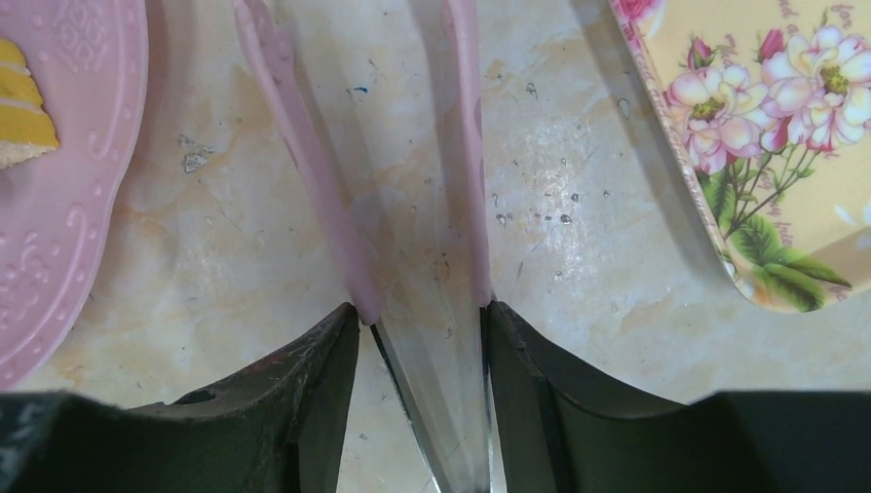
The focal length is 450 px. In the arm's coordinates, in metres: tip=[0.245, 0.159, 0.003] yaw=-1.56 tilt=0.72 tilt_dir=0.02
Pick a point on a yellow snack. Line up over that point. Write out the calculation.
Yellow snack: pixel (28, 139)
Going straight down, the gripper lands at: (424, 309)
Offset right in the image ≈ -0.111 m
Offset up in the image ≈ 0.054 m
Image right, in the arm's axes = (cos(yaw), sin(yaw)) = (cos(-1.56), sin(-1.56)) = (0.011, -1.000)
Image up, in the arm's axes = (-sin(yaw), cos(yaw)) = (1.000, 0.011)
Move = offset right × image right + offset up × image up = -0.111 × (0.011, -1.000) + 0.054 × (1.000, 0.011) = (0.053, 0.112) m
Goal = tip + move = (0.245, 0.159) + (0.053, 0.112) = (0.298, 0.271) m
Distance to move = √(0.053² + 0.112²) = 0.124 m
Lined up before the move (within 0.02 m)? 0.124 ≥ 0.02, so no
